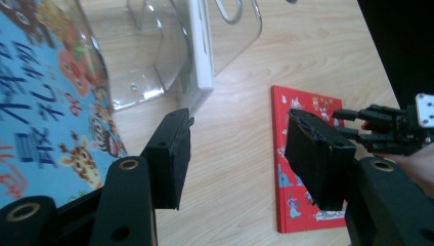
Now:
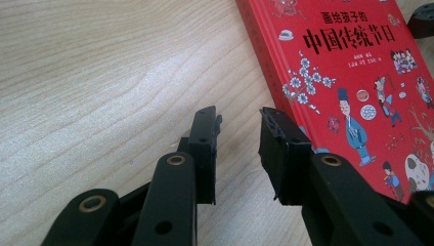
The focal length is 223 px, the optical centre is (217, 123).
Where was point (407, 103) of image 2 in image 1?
hidden
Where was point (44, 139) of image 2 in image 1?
[212, 143]
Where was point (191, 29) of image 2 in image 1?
[254, 121]
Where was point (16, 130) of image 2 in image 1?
[208, 139]
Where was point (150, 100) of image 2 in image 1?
[237, 141]
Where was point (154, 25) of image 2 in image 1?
[244, 118]
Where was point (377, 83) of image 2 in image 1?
hidden
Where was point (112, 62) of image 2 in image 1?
[230, 127]
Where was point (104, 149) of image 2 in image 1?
[224, 151]
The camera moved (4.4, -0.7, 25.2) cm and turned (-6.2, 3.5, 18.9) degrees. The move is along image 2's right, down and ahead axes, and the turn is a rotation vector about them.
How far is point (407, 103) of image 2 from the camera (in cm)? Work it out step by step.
Match in image 1: hidden, so can't triangulate
Depth by eye ≈ 17.3 cm
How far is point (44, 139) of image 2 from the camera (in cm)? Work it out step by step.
Match in image 1: (212, 143)
Lens distortion: small
Without the rotation = (212, 143) rotated by (6.2, -3.5, -18.9) degrees = (201, 122)
Parallax in x = 201 − 44 = 157 px
Pixels from centre = 201 − 217 = -16 px
Depth = (focal length × move right − pixels from centre × move ahead) / parallax = (223 × 4.4 − (-16) × 25.2) / 157 = (981.2 − (-403.2)) / 157 = 1384.4 / 157 = 8.8 cm
